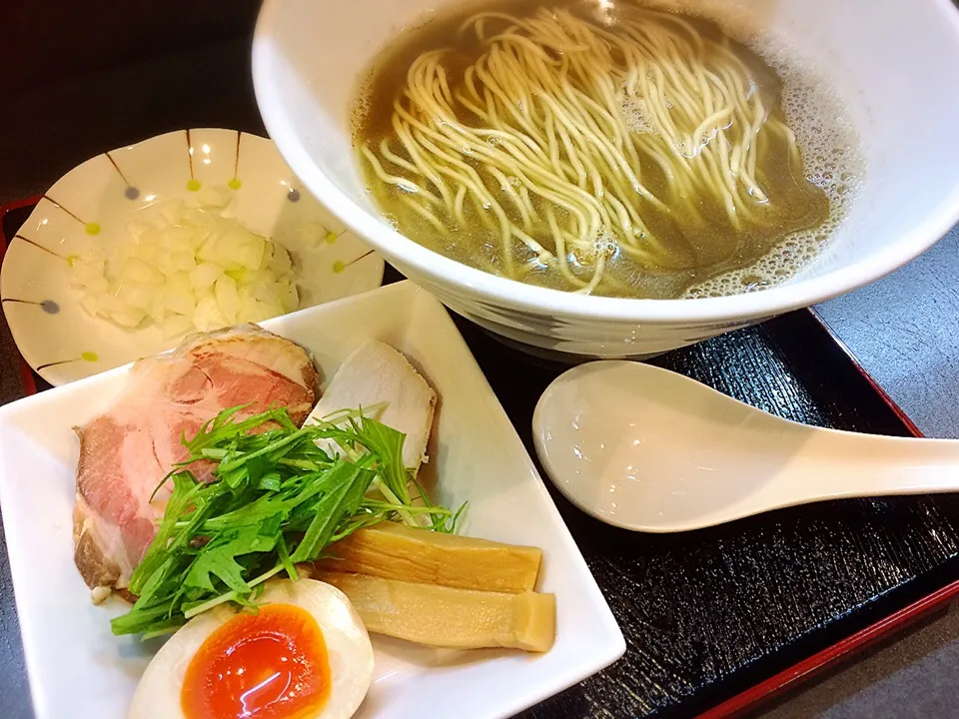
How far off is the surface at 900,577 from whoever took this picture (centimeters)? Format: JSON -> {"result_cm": 26.0}
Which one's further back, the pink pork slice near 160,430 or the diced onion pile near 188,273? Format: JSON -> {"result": "diced onion pile"}
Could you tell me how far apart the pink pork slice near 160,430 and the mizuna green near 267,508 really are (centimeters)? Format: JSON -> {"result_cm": 4.6}
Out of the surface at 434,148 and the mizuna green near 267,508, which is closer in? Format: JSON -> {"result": "mizuna green near 267,508"}
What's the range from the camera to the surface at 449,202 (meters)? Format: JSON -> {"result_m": 0.266}
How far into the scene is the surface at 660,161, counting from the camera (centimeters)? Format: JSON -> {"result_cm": 27.8}
